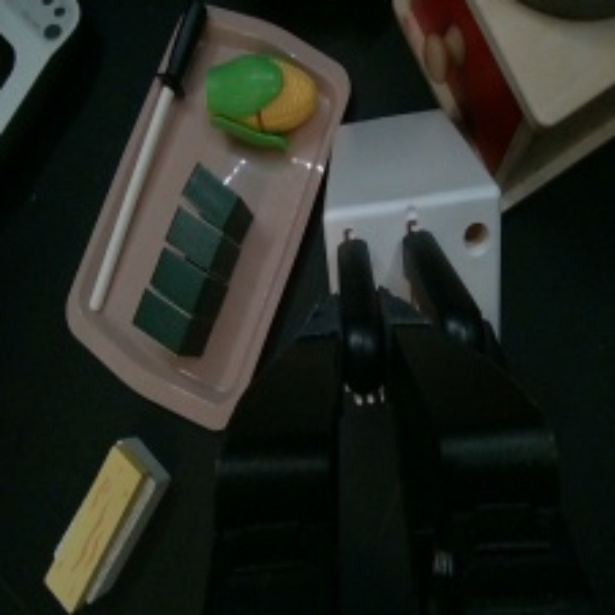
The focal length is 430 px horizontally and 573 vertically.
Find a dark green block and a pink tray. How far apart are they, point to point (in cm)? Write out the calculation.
Dark green block: at (216, 202), depth ≈ 27.6 cm
Pink tray: at (281, 189), depth ≈ 31.1 cm
Offset in the image plane ≈ 4.0 cm
Depth offset = 31.1 - 27.6 = 3.5 cm
Straight-line distance = √(offset in the image plane² + depth offset²) = √(4.0² + 3.5²) = 5.3 cm
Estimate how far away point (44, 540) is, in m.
0.30
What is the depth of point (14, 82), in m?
0.32
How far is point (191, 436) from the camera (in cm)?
29.5
